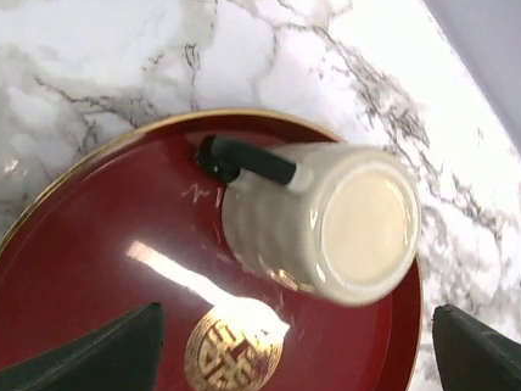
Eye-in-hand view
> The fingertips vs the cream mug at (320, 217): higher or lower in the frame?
Lower
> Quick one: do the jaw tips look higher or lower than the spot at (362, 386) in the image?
Higher
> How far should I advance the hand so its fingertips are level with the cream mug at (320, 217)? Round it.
0.08 m
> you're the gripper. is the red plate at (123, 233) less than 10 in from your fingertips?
Yes
